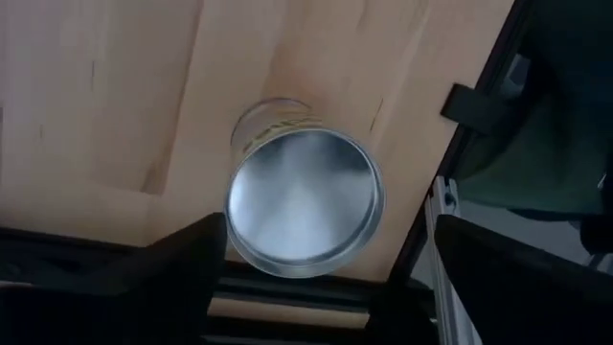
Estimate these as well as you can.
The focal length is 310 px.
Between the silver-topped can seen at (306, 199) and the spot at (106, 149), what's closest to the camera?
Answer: The silver-topped can seen at (306, 199).
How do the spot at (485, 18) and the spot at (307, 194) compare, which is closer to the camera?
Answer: The spot at (307, 194).
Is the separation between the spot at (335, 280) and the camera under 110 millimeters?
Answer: No.
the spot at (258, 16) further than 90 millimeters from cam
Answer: Yes.
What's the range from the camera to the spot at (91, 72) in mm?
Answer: 177 millimeters.
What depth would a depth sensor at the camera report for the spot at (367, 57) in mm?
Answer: 207 millimeters.
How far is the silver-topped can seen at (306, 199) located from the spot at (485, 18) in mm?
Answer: 193 millimeters.
